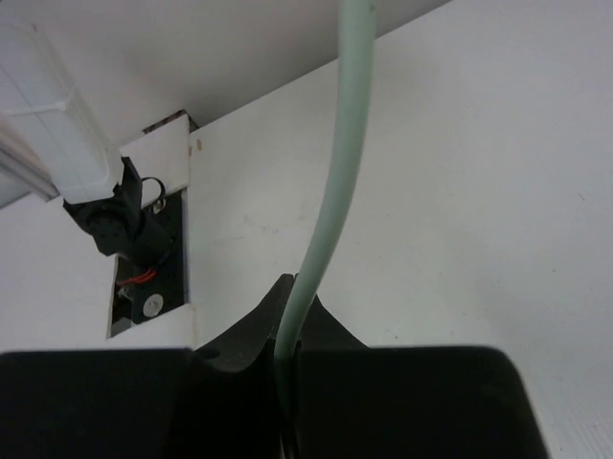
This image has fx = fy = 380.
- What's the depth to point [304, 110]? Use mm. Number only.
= 575
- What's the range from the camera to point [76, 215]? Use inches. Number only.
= 15.7
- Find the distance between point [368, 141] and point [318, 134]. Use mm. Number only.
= 79
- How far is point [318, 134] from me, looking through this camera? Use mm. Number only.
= 534
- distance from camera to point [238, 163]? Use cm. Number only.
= 56.7
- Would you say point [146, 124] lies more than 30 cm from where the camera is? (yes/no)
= Yes
